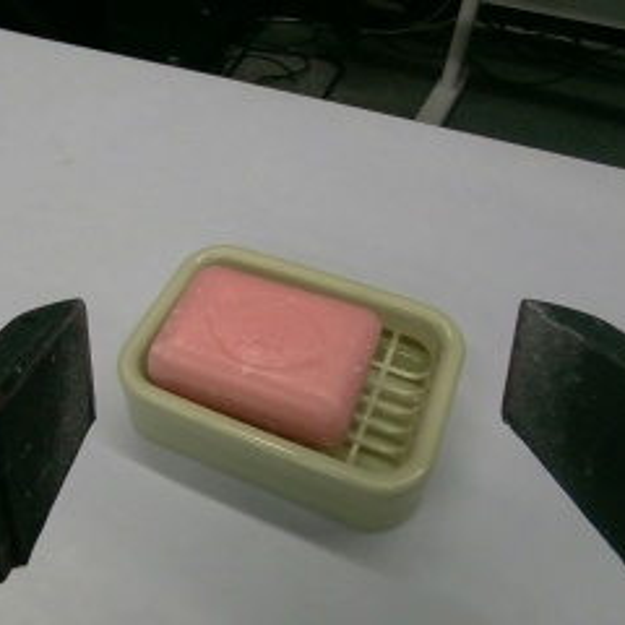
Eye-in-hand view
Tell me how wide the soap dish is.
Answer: 12cm
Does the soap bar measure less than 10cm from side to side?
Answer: yes
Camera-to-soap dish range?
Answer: 19cm
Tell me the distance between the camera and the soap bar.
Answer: 20cm
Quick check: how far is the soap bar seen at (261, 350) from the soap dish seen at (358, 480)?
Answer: 5cm
